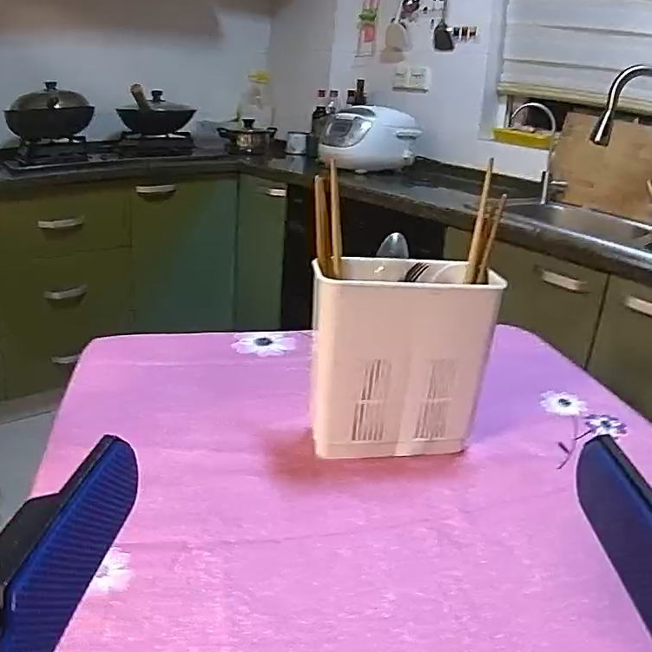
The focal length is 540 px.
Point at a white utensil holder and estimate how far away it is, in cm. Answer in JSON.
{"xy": [401, 353], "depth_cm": 40.0}
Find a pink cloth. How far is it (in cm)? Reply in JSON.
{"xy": [275, 596], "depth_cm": 28.7}
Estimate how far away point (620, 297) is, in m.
0.930
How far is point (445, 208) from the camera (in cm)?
119.9
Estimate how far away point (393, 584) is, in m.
0.307
